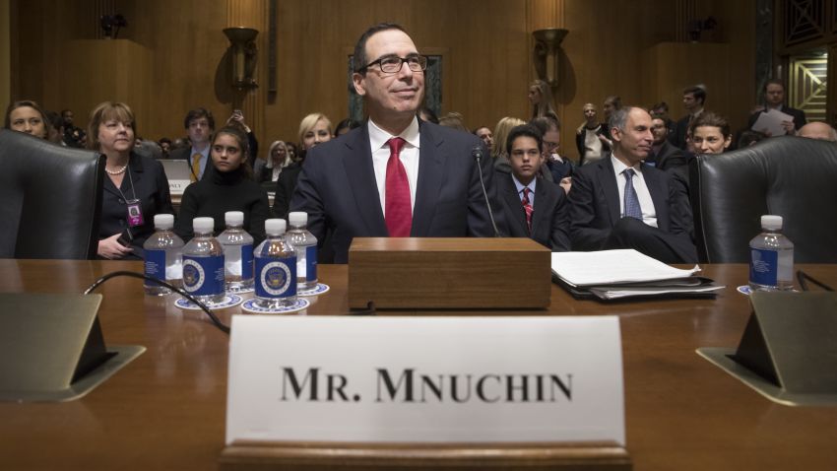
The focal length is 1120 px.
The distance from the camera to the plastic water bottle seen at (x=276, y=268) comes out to 1.53 m.
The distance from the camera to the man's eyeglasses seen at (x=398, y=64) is 2.14 m.
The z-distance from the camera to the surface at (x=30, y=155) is 1.83 m.
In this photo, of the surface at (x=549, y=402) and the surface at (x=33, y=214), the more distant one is the surface at (x=33, y=214).
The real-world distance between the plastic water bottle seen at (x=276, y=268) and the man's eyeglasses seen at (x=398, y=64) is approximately 0.73 m.
